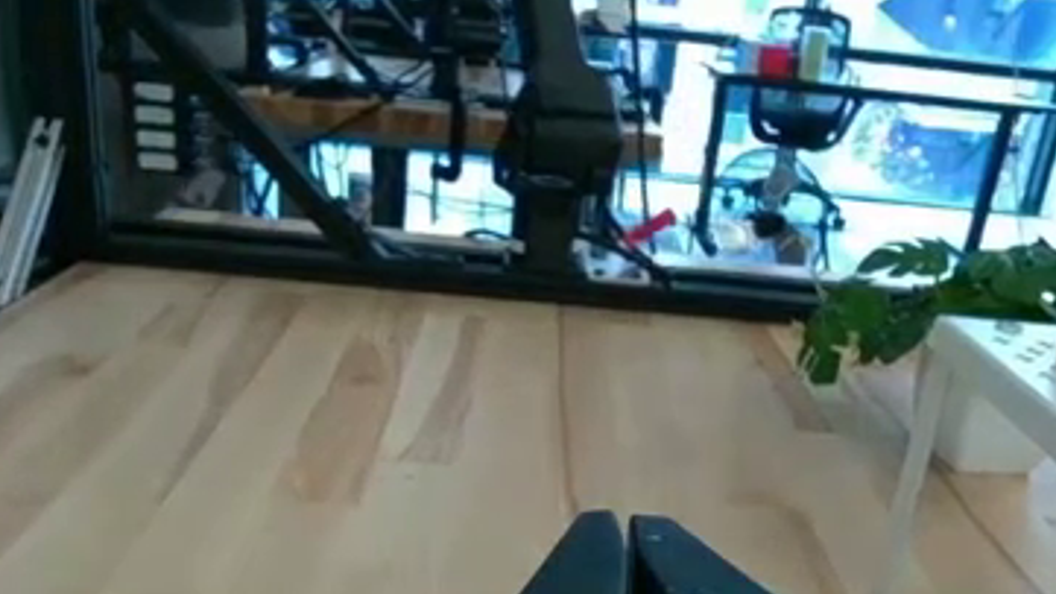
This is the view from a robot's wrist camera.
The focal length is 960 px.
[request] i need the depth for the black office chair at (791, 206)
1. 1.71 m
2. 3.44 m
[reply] 2
